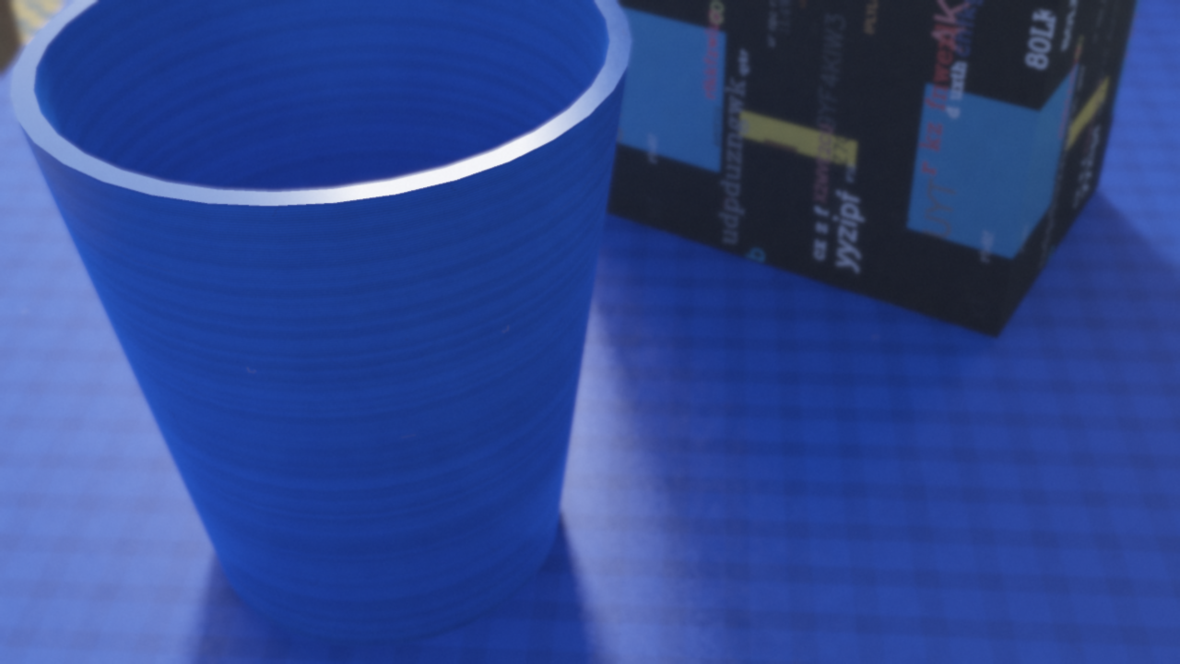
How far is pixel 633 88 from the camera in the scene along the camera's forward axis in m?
0.307

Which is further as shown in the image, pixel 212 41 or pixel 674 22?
pixel 674 22

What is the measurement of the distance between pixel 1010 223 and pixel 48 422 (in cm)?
18.2

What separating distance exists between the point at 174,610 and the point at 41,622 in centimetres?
2.1

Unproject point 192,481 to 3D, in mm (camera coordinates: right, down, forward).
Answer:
(-59, 22, 220)

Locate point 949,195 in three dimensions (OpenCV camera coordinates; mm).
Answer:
(68, -26, 279)

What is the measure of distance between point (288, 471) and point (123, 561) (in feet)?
0.200

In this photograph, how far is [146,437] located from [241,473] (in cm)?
7.4

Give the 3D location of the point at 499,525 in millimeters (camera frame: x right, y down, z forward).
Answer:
(-14, 29, 223)

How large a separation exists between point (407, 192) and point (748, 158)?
0.141 metres

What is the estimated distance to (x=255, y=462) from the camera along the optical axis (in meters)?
0.203

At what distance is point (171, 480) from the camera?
26.3cm

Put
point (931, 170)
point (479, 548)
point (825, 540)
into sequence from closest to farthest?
1. point (479, 548)
2. point (825, 540)
3. point (931, 170)

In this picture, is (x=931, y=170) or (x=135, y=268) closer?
(x=135, y=268)

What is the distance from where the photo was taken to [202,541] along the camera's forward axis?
0.251 m

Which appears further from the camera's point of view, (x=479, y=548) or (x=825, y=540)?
(x=825, y=540)

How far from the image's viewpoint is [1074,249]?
317 millimetres

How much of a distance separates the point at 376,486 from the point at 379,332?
0.029 m

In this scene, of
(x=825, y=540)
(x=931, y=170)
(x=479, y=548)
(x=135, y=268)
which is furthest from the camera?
(x=931, y=170)

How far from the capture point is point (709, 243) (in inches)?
12.52

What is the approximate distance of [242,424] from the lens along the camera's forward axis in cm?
19.8

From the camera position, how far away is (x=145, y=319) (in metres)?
0.191

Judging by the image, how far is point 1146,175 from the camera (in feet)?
1.116
